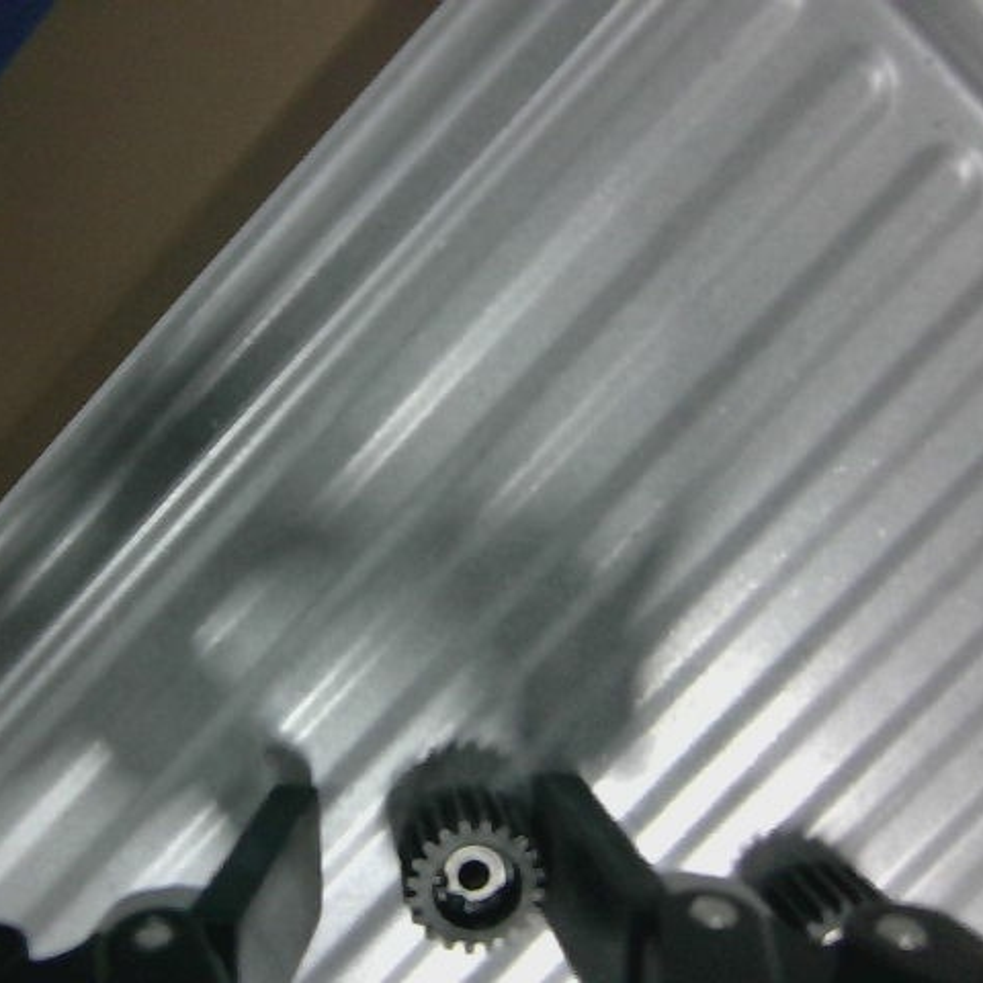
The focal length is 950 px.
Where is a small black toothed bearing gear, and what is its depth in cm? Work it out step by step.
Position in the image: (474, 879)
Endpoints: (405, 881), (534, 849)
Size in the image = sqrt((534 - 405)**2 + (881 - 849)**2) = 133 px
Real size ~ 2.0 cm
Distance = focal length * real size / size in the image = 950 * 2.0 / 133 = 14.3 cm
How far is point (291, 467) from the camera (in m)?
0.14
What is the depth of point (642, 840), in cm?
14.8
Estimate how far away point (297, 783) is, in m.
0.14
